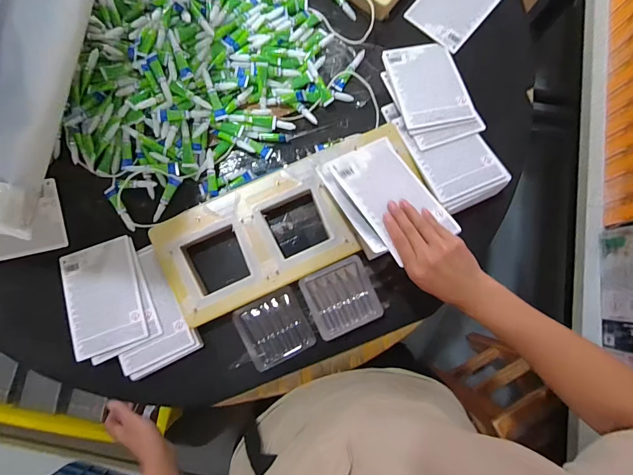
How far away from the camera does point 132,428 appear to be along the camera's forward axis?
0.512 meters

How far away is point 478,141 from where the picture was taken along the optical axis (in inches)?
23.11

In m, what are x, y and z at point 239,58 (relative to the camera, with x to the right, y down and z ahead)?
(-0.127, -0.294, 0.599)

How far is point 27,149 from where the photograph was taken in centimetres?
45.2

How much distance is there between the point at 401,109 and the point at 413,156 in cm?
8.7

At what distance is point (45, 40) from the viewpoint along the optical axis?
1.497 ft

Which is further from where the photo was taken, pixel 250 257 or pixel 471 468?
pixel 250 257

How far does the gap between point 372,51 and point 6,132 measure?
55.3 centimetres

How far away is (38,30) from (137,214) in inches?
10.65

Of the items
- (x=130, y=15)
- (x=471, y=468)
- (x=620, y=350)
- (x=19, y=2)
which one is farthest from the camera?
(x=130, y=15)

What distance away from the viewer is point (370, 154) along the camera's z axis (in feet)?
1.727

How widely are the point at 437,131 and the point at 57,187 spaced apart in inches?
24.71

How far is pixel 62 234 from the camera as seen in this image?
1.938 feet

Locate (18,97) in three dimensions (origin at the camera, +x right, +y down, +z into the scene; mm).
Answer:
(-366, -172, 447)

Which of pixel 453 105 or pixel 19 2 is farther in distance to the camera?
pixel 453 105

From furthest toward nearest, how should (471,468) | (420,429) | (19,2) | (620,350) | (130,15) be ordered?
(130,15), (620,350), (19,2), (420,429), (471,468)

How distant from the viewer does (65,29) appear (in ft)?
1.535

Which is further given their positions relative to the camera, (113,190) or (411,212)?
(113,190)

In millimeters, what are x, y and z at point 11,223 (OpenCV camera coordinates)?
(-376, -18, 448)

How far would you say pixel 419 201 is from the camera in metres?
0.498

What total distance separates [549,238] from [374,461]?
3.696ft

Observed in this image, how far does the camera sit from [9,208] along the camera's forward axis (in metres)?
0.443
